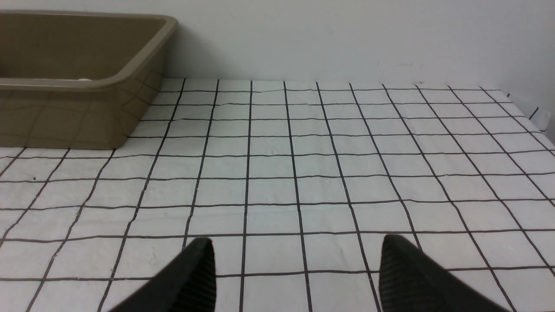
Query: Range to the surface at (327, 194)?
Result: 37.6cm
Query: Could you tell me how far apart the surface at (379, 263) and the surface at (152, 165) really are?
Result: 24.4cm
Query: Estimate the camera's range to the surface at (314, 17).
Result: 53.2cm
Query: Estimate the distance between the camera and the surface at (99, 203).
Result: 35.8cm
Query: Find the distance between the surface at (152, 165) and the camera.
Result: 40.6cm
